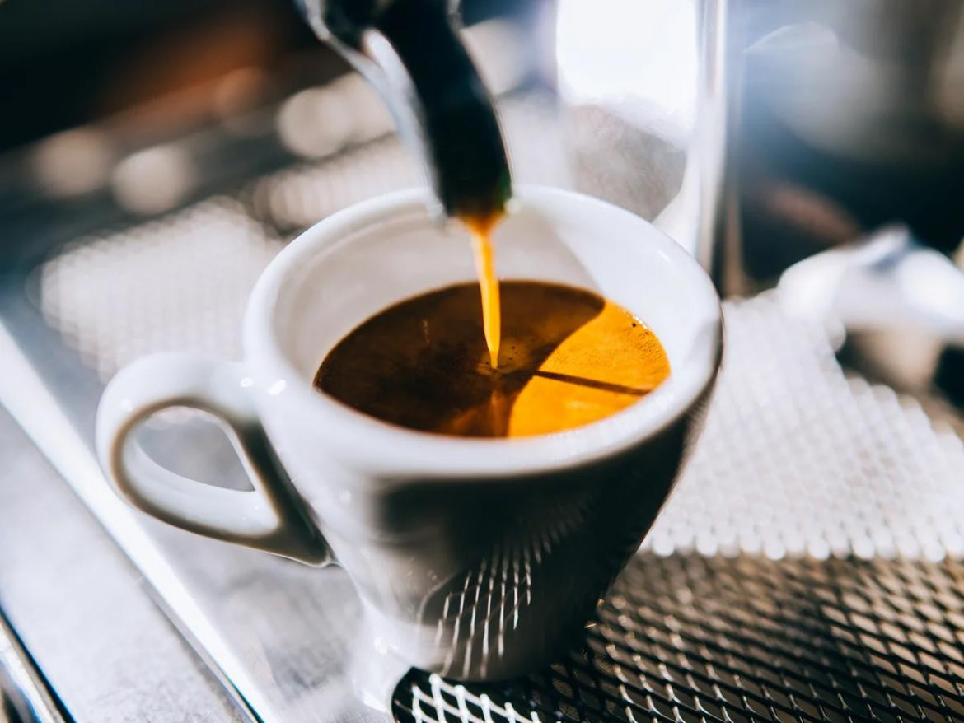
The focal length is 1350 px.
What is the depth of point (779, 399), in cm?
24.2
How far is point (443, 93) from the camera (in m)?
0.17
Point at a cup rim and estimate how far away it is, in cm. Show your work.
Position in the image: (444, 447)
Endpoints: (244, 347), (707, 385)
Span in the image = √((707 − 244)² + (385 − 347)²) = 465 px
Real span ≈ 6.0 cm
Distance from the camera = focal length × real span / span in the image = 1350 × 6.0 / 465 = 17.4 cm
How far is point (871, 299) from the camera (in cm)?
26.2
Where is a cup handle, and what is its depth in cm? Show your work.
Position in the image: (191, 496)
Endpoints: (114, 377), (324, 564)
Span in the image = √((324 − 114)² + (564 − 377)²) = 281 px
Real span ≈ 3.9 cm
Distance from the camera = focal length × real span / span in the image = 1350 × 3.9 / 281 = 18.7 cm
